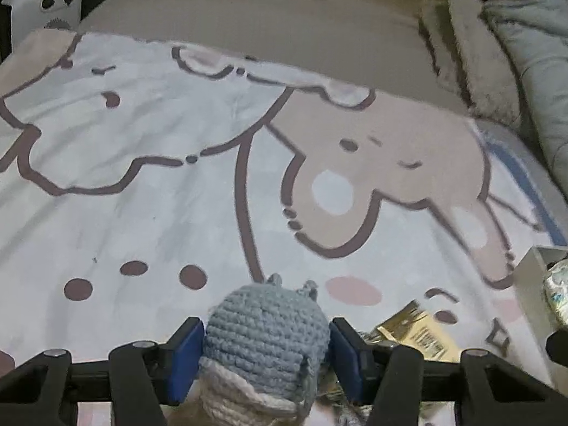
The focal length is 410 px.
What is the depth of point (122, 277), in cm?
26.7
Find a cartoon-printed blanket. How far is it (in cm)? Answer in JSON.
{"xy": [115, 183], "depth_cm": 32.7}
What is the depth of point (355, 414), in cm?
22.7
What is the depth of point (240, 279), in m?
0.291
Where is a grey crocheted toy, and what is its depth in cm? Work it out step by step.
Position in the image: (266, 342)
Edge pixels: (204, 347), (320, 367)
Size in the image = sqrt((320 - 204)**2 + (367 - 347)**2) = 118 px
Real size ~ 3.9 cm
Distance = focal length * real size / size in the image = 410 * 3.9 / 118 = 13.6 cm
